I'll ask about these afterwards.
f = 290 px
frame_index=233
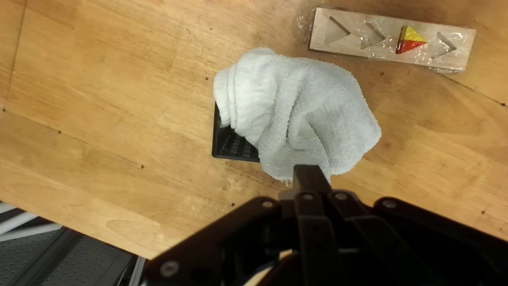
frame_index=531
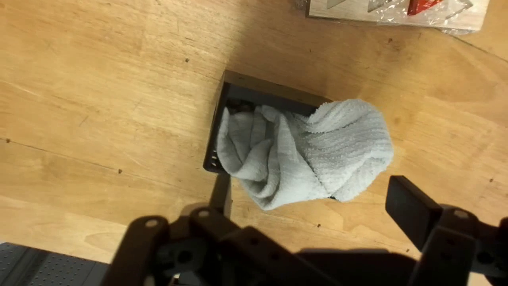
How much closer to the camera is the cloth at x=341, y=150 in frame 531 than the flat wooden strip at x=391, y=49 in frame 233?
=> 15.5 cm
